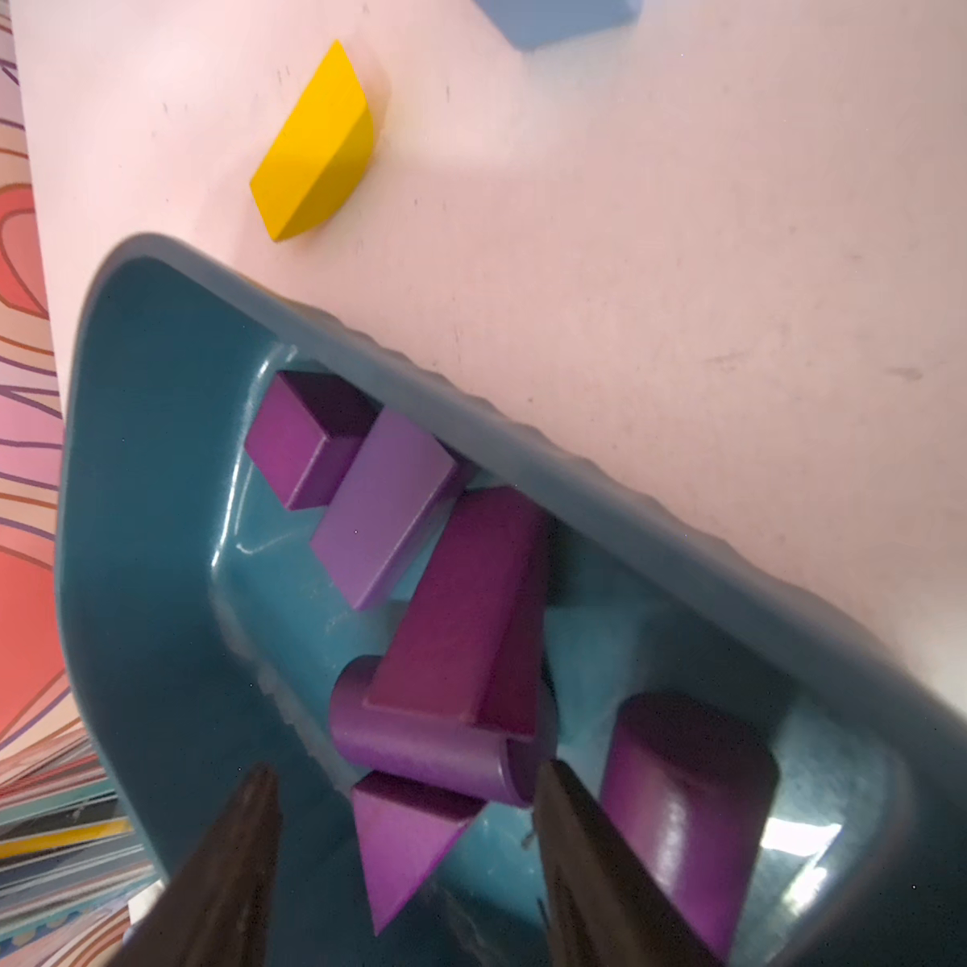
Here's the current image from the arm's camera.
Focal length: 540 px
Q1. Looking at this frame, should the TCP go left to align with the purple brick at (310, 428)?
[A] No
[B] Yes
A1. [B]

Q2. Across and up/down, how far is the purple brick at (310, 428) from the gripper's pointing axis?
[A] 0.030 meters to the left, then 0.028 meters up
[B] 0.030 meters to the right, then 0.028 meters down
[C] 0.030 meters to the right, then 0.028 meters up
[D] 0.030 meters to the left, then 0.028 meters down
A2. [A]

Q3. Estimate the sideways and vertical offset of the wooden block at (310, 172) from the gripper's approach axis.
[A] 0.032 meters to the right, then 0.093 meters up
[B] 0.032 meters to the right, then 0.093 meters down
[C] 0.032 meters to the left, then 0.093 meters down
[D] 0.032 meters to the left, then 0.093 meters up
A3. [D]

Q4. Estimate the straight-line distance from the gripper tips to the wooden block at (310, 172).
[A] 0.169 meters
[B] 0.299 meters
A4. [A]

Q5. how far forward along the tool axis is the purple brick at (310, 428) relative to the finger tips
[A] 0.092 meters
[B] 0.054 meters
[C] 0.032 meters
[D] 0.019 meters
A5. [A]

